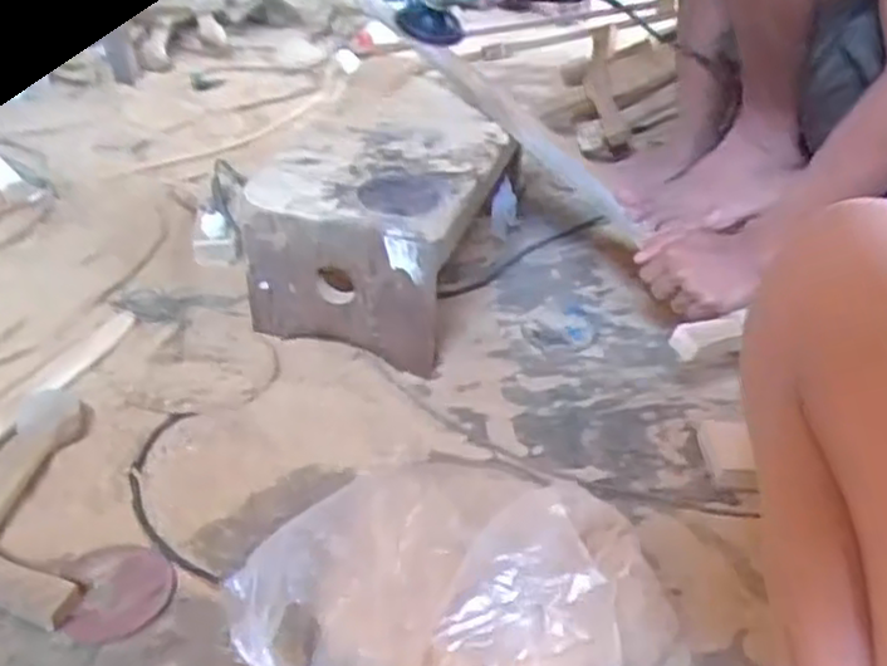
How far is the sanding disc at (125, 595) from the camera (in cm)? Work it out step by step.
Edge pixels: (67, 573), (176, 574)
Actual span ≈ 9.3 cm
Apparent span = sqrt((176 - 67)^2 + (574 - 573)^2) = 109 px
Focal length ≈ 890 px
Distance from the camera = focal length * actual span / apparent span = 890 * 9.3 / 109 = 75.9 cm
